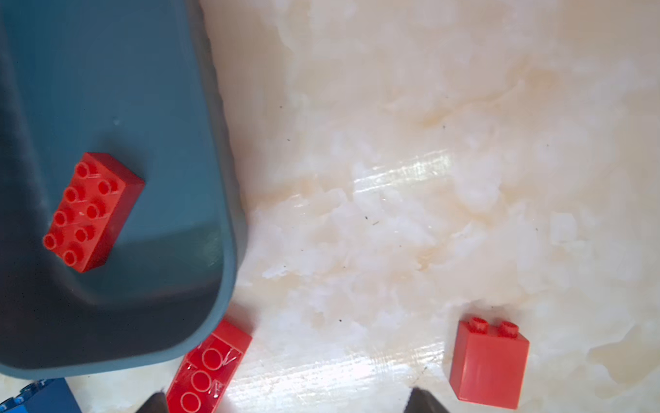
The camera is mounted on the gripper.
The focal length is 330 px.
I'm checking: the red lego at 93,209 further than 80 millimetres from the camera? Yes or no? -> Yes.
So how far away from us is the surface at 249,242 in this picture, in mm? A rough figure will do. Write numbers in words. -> Two hundred millimetres.
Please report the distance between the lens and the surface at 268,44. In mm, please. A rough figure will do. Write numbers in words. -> One hundred ninety millimetres.
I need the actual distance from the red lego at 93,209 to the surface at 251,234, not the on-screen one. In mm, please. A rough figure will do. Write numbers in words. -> Ninety-four millimetres.
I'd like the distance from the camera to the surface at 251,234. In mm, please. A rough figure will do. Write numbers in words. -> Two hundred millimetres.
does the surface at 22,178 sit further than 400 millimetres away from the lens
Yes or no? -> No.
